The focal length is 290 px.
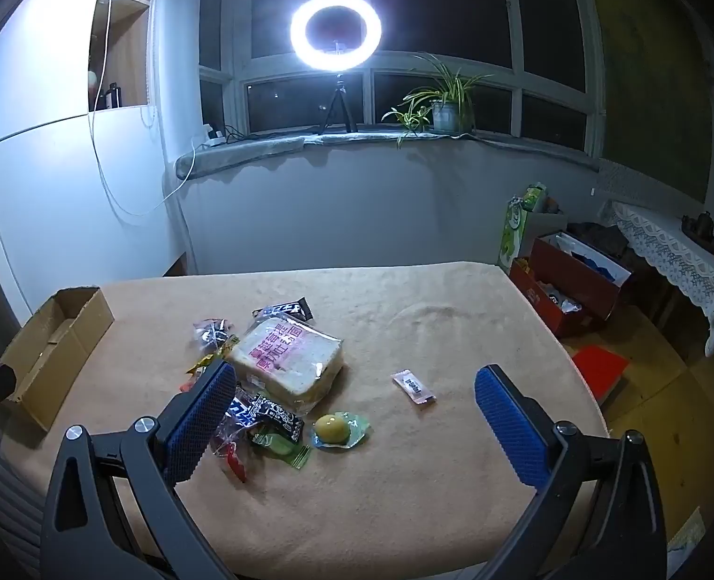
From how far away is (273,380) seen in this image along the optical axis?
251 millimetres

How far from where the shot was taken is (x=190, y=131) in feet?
2.700

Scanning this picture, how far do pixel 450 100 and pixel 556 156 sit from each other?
1.443 ft

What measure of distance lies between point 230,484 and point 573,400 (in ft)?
1.129

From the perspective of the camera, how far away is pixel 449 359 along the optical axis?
30.7 centimetres

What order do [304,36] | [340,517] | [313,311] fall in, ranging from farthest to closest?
[304,36]
[313,311]
[340,517]

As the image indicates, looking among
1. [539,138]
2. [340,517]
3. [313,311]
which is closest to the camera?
[340,517]

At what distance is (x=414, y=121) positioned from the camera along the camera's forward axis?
665 millimetres

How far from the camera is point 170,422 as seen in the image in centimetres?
6.3

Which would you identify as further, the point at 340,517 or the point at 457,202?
the point at 457,202

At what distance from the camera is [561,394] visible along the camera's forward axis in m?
0.239

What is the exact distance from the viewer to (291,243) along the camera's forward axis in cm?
88.9

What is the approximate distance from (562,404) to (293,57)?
5.573ft

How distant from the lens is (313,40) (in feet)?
2.011

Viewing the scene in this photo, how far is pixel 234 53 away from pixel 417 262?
145.5 cm

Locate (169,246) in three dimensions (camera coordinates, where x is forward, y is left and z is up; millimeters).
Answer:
(788, 609, 138)

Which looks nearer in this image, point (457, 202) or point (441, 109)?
point (441, 109)

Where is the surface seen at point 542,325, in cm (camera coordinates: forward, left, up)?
(33.2, -25.2, -5.0)

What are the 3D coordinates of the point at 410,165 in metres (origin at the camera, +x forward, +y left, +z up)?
(0.786, -0.160, 0.367)

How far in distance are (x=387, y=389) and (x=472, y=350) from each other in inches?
4.53

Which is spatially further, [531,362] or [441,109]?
[441,109]

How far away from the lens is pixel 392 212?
859mm

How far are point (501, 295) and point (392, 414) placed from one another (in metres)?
0.261
